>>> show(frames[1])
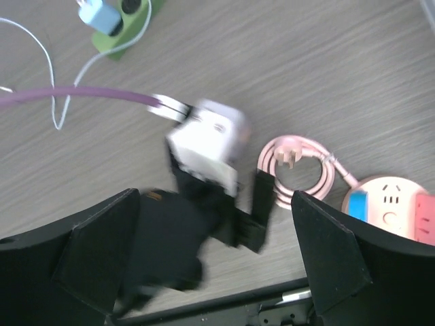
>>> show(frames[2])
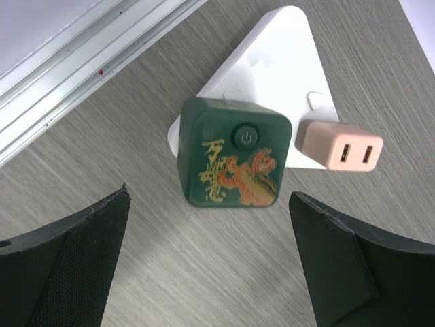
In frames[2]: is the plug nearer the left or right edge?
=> Right
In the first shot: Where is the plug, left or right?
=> Right
